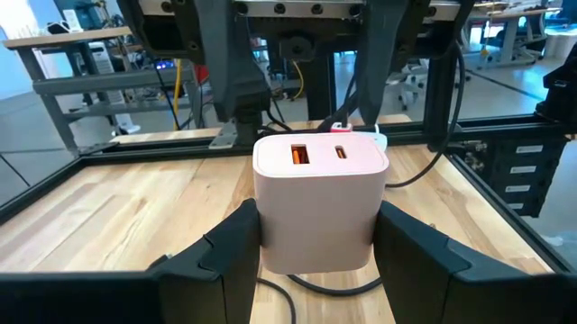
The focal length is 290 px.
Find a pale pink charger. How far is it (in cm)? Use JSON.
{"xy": [320, 202], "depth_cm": 9.2}
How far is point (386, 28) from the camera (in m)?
0.13
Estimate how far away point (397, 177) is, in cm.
45.8
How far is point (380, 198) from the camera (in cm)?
9.3
